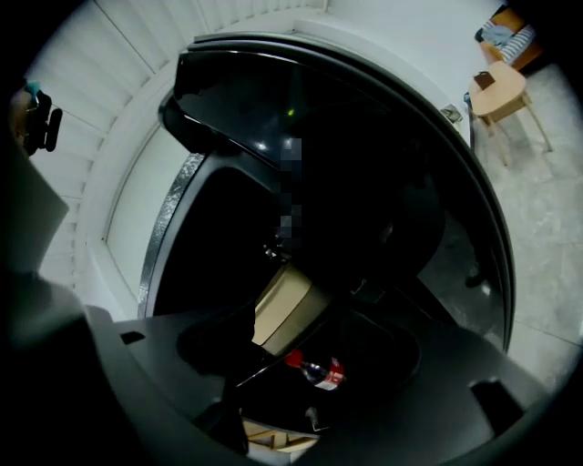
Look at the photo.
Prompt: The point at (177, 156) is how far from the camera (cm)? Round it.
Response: 79 centimeters

